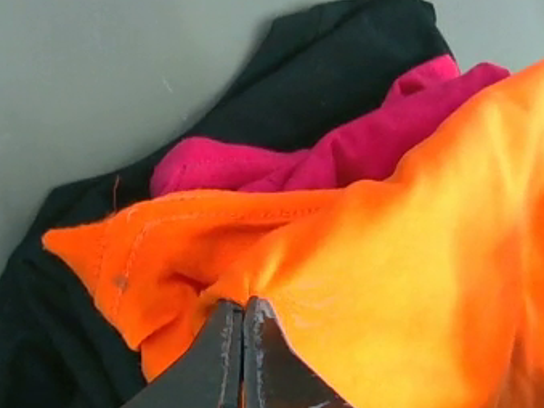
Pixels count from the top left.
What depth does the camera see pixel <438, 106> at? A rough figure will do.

27 centimetres

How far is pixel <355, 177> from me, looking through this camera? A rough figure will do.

25 centimetres

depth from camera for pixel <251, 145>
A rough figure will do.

26 centimetres

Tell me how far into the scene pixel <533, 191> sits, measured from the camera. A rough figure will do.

24 centimetres

